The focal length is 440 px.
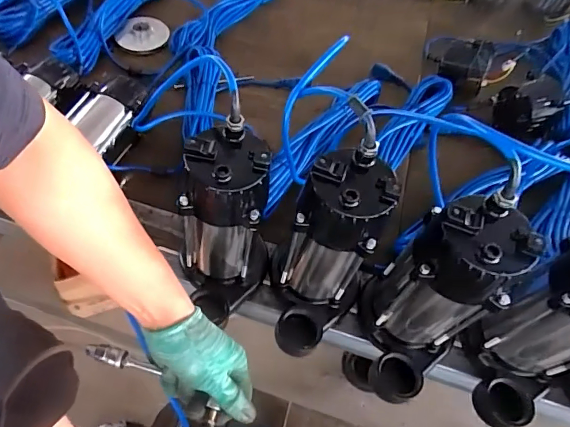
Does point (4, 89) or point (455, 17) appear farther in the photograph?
point (455, 17)

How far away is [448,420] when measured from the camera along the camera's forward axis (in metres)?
1.28

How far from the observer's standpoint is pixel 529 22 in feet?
3.55

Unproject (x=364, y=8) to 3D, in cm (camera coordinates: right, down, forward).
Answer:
(17.2, -46.3, 103.3)

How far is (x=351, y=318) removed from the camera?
61.0cm

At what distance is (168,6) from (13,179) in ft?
2.54

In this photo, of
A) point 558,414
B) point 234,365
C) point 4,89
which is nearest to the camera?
point 4,89

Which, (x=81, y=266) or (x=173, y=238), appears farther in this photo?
(x=173, y=238)

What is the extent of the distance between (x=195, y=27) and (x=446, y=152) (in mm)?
530

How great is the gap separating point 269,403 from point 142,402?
89.7 cm

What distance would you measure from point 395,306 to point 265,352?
1.01m

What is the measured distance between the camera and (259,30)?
3.184 ft

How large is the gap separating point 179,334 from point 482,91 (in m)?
0.72

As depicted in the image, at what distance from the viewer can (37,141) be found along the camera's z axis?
351mm

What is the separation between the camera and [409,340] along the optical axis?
0.56 meters

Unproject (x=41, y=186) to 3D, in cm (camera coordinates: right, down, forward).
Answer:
(-21.5, -2.4, 35.8)

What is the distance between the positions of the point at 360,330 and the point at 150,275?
0.31m

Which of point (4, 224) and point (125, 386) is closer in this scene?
point (4, 224)

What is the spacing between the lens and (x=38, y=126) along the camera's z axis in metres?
0.35

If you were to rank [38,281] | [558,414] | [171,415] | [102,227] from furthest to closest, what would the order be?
1. [38,281]
2. [558,414]
3. [171,415]
4. [102,227]

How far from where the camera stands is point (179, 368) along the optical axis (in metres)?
0.43

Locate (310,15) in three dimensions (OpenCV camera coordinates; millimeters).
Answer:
(49, -443, 1000)

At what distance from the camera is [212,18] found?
892 mm
